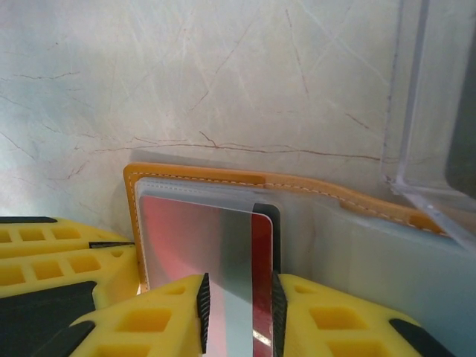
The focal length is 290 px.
Horizontal and vertical move so the jaws point at the wallet at pixel (224, 178)? A rough figure will do. Answer in a sentence.
Answer: The move is 1 cm left and 3 cm up.
If we only count the gripper's forward direction, how far is the wallet at pixel (224, 178) from the fingertips? A rough figure will do. Tell me briefly.
Answer: About 2 cm along the axis.
depth from camera for the grey card at pixel (232, 260)
A rough figure will do. Tell me briefly.
Answer: Roughly 10 cm from the viewpoint.
